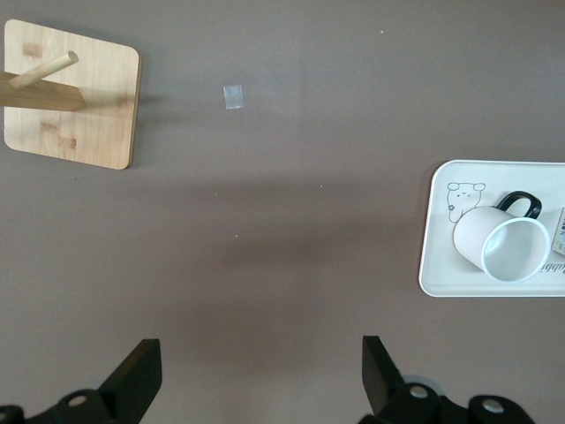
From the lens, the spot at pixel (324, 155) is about 49cm away.
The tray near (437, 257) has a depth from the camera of 54cm.
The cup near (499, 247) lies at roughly 54cm from the camera.
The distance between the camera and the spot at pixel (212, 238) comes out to 51cm.
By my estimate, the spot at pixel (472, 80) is 47cm from the camera.
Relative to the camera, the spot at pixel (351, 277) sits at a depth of 54cm.
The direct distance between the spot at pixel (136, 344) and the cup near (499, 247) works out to 60cm.
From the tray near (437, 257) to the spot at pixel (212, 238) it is 35cm.
